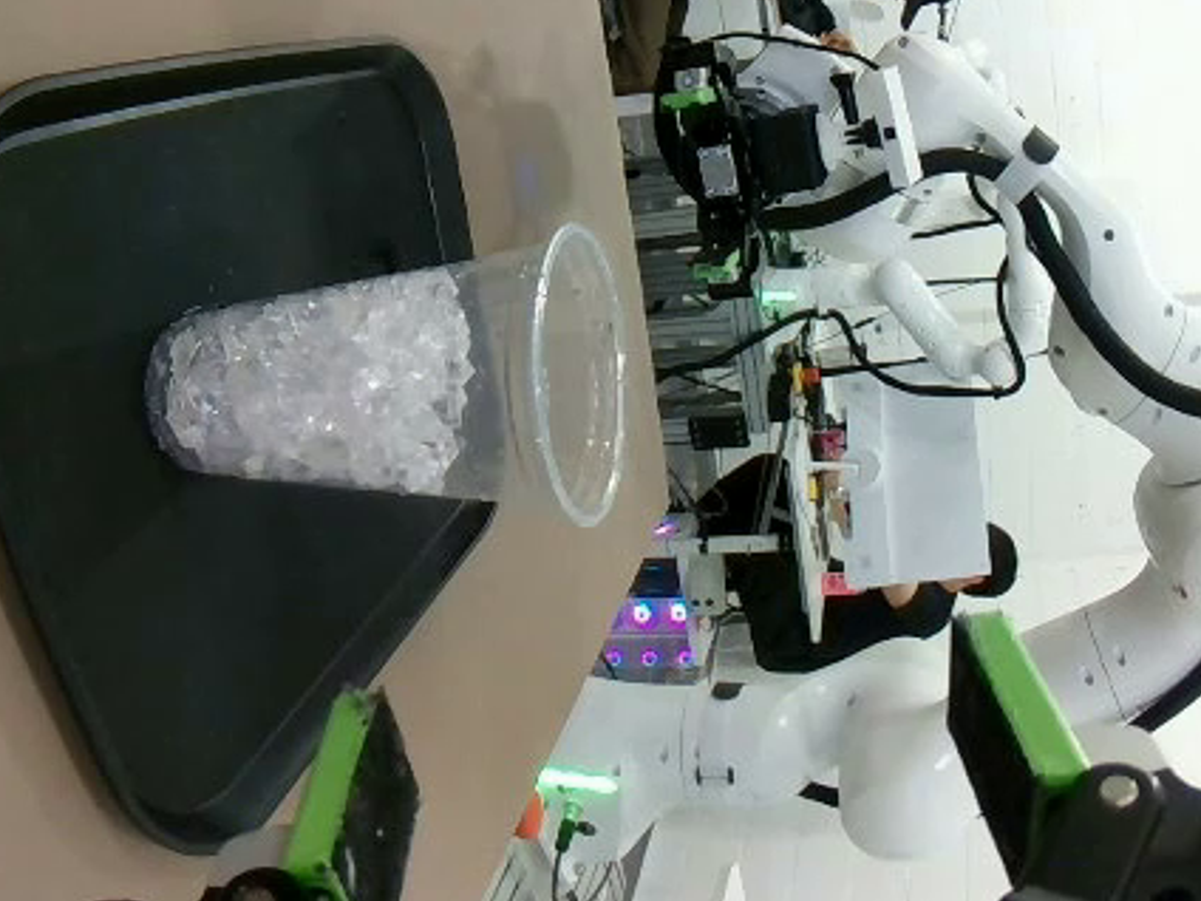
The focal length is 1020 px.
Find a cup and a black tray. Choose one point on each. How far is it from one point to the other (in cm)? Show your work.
Cup: at (454, 381), depth ~ 28.5 cm
Black tray: at (114, 202), depth ~ 30.7 cm
Gap in the image plane ~ 14.1 cm
Depth gap = 30.7 - 28.5 = 2.2 cm
Straight-line distance = sqrt(gap in the image plane**2 + depth gap**2) = sqrt(14.1**2 + 2.2**2) = 14.3 cm
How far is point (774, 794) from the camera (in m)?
0.870
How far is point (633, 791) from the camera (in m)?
0.875
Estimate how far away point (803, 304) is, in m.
2.605
